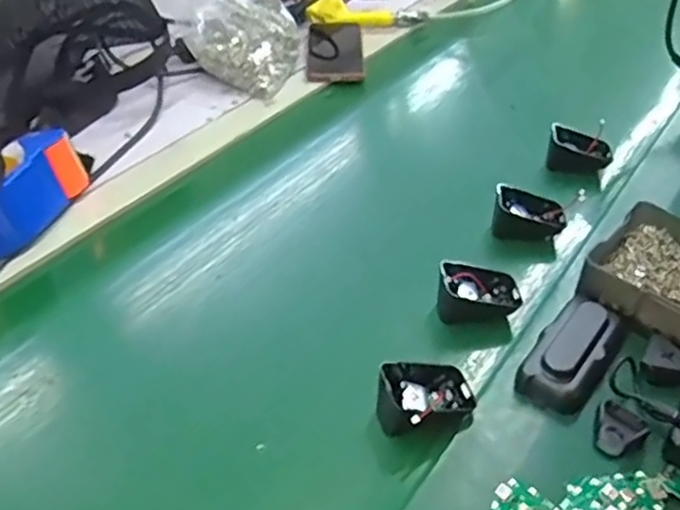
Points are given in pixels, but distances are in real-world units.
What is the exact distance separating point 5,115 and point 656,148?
0.76 metres

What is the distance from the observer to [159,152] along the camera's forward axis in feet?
2.53

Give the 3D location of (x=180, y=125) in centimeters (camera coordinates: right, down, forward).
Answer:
(-18.9, -15.5, 81.9)

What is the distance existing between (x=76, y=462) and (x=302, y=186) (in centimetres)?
35.1

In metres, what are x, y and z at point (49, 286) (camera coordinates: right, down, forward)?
(-0.288, 0.031, 0.690)

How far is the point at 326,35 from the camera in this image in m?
1.07

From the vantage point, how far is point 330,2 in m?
1.01

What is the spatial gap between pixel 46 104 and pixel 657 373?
2.332 ft

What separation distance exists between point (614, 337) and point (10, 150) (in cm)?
57.2

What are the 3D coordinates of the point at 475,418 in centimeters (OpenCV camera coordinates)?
(9.7, 11.7, 47.8)

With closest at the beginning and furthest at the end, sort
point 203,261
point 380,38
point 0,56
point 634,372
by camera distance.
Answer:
1. point 634,372
2. point 203,261
3. point 0,56
4. point 380,38

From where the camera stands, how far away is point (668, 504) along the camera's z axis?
42.6cm

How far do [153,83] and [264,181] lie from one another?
27.6cm

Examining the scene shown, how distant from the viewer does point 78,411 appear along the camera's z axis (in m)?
0.68

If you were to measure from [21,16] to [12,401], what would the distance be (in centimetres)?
50.8

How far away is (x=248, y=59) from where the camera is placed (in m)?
0.85

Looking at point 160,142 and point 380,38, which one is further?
point 380,38

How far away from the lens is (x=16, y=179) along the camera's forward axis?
629 mm

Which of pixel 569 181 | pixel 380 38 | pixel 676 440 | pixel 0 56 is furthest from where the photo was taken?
pixel 380 38

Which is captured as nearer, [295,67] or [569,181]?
[569,181]

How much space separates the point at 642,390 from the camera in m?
0.50

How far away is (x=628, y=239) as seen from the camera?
594 mm
